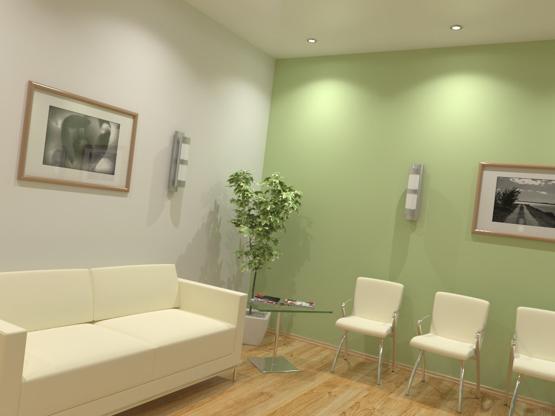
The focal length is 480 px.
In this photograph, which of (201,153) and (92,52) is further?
(201,153)

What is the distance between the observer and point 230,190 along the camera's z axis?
18.0ft

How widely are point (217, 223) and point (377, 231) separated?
69.3 inches

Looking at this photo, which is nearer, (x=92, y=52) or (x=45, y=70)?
(x=45, y=70)

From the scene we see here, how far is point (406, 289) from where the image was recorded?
5.00 m

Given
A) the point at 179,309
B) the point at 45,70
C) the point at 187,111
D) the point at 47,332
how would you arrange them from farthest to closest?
the point at 187,111 > the point at 179,309 > the point at 45,70 > the point at 47,332

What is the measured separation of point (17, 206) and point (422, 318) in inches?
137

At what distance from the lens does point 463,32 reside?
4.53m

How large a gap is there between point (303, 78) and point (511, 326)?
11.5 feet

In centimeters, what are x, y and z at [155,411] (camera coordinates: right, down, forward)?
(-84, 141, 332)

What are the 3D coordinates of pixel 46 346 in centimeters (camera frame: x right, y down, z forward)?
(-136, 82, 284)

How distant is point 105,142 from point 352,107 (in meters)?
2.77

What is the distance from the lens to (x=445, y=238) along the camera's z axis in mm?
4838

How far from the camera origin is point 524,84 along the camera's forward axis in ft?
14.9

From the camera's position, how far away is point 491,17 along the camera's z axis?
164 inches

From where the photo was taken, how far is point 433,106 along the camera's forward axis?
4976 mm

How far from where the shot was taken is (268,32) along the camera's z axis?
202 inches

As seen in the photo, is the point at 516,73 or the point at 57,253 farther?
the point at 516,73

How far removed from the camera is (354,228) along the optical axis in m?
5.34

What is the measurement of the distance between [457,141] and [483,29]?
1061 mm

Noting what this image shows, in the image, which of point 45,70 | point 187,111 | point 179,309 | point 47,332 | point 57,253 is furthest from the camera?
point 187,111

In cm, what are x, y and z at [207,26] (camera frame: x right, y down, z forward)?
(-71, -184, 488)

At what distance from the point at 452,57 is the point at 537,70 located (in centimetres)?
80
